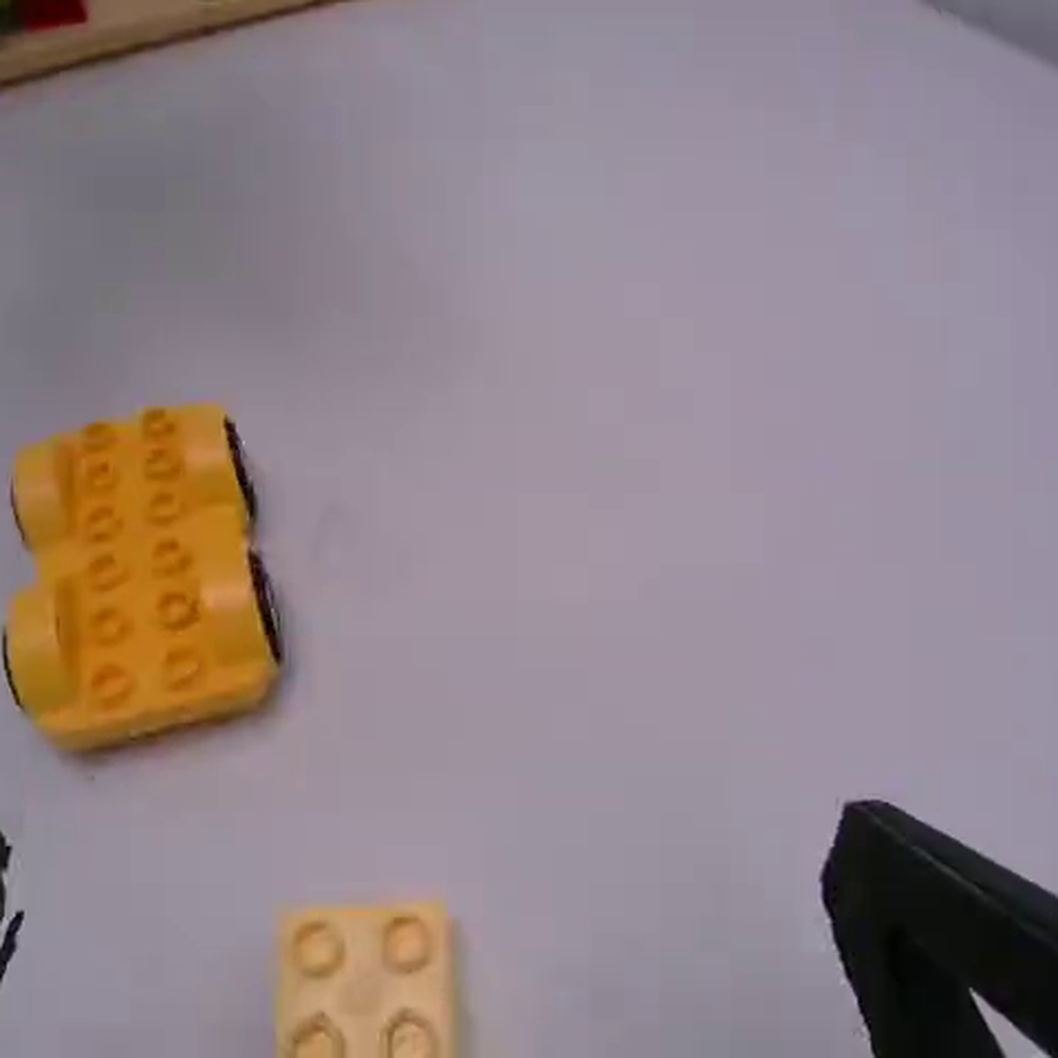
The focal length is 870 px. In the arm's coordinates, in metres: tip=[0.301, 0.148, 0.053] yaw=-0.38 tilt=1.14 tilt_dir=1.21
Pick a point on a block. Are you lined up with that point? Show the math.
Block: pixel (364, 984)
Going straight down, the gripper lands at: (442, 998)
Offset right in the picture ≈ -0.014 m
Offset up in the picture ≈ 0.002 m
Picture right, in the arm's axes = (cos(yaw), sin(yaw)) = (cos(-0.38), sin(-0.38)) = (0.929, -0.371)
Picture up, in the arm's axes = (-sin(yaw), cos(yaw)) = (0.371, 0.929)
Move = offset right × picture right + offset up × picture up = -0.014 × (0.929, -0.371) + 0.002 × (0.371, 0.929) = (-0.012, 0.007) m
Goal = tip + move = (0.301, 0.148) + (-0.012, 0.007) = (0.289, 0.155) m
Distance to move = √((-0.012)² + 0.007²) = 0.014 m
Lined up (within 0.02 m)? 0.014 < 0.02, so yes
